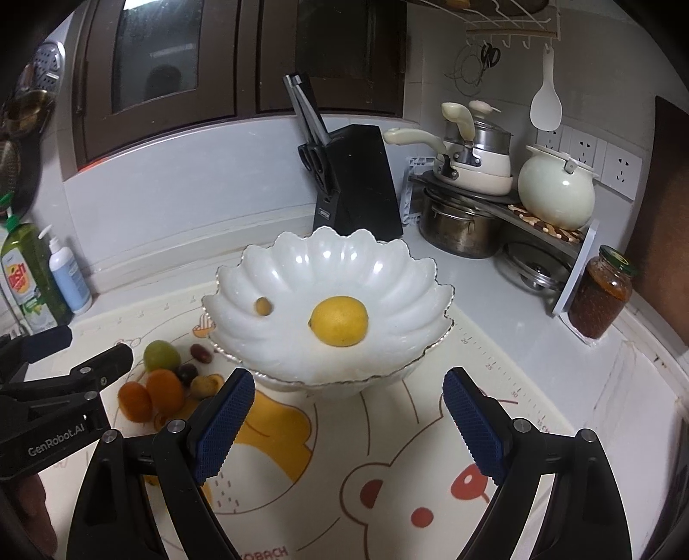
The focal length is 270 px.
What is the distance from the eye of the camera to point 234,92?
1.222ft

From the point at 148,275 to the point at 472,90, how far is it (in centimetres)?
80.7

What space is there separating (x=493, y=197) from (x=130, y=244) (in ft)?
2.32

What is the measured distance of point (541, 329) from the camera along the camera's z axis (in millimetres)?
341

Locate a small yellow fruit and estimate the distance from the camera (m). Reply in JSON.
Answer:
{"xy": [262, 306], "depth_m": 0.342}

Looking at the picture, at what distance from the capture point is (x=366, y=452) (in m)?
0.21

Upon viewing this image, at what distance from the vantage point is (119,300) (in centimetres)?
35.9

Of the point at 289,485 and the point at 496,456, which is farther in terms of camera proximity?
the point at 289,485

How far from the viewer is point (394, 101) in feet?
1.73

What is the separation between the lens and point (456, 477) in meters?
0.18

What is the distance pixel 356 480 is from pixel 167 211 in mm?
510

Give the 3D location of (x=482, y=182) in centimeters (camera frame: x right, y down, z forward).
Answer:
(25.0, -21.0, 41.6)

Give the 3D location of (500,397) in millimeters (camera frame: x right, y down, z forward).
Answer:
(173, 115, 251)

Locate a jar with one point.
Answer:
(601, 293)

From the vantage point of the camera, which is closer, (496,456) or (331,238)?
(496,456)

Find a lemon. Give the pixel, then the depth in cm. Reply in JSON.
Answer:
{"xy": [339, 321], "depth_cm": 28.1}

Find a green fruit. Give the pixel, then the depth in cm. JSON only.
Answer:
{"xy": [162, 356], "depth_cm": 23.7}

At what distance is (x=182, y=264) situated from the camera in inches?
17.64

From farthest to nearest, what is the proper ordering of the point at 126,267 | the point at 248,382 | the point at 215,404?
the point at 126,267 → the point at 248,382 → the point at 215,404

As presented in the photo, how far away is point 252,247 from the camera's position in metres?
0.36

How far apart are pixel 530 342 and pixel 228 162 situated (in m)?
0.58

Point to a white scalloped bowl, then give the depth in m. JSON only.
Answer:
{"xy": [388, 263], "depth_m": 0.384}
